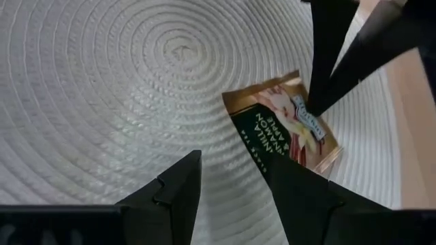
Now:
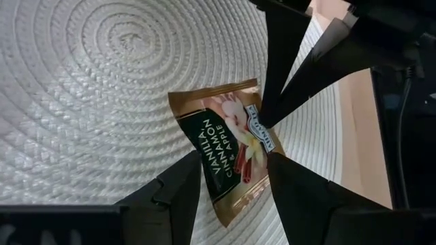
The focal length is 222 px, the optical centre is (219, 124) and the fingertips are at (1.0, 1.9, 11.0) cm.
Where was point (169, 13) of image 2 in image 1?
[209, 22]
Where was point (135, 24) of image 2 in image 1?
[182, 37]
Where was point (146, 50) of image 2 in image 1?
[195, 58]
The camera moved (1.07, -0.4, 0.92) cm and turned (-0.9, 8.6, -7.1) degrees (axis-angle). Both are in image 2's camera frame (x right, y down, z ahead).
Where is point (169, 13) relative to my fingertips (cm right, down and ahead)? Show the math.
Same point in image 1: (209, 22)
Lens distortion: small
Corrected for the turn = (209, 22) rotated by (0.9, -8.6, 7.1) degrees = (188, 14)
Disparity in x = 188 − 169 = 19 px
Pixels from centre = 188 − 219 = -31 px
Depth = (focal length × move right − pixels from centre × move ahead) / disparity = (222 × 1.07 − (-31) × 0.92) / 19 = (237.54 − (-28.52)) / 19 = 266.06 / 19 = 14.0 cm
Right of the camera = (x − centre x) × depth / focal length = (169 − 219) × 14.0 / 222 = -3.2 cm
Down from the camera = (y − centre y) × depth / focal length = (13 − 124) × 14.0 / 222 = -7.0 cm
Offset = (right, down, depth) − fingertips = (-3.2, -7.0, 14.0) − (1.0, 1.9, 11.0) = (-4.2, -8.9, 3.0) cm
Between the fingers? no
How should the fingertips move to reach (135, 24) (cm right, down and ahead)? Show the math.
Same point in image 1: (182, 37)
Lens distortion: small, but there's too little parallax to triangulate reliably
Depth ≈ 11.8 cm
Right of the camera ≈ -4.6 cm
Down from the camera ≈ -5.4 cm
Offset = (right, down, depth) − fingertips = (-4.6, -5.4, 11.8) − (1.0, 1.9, 11.0) = (-5.6, -7.3, 0.8) cm
Between the fingers? no
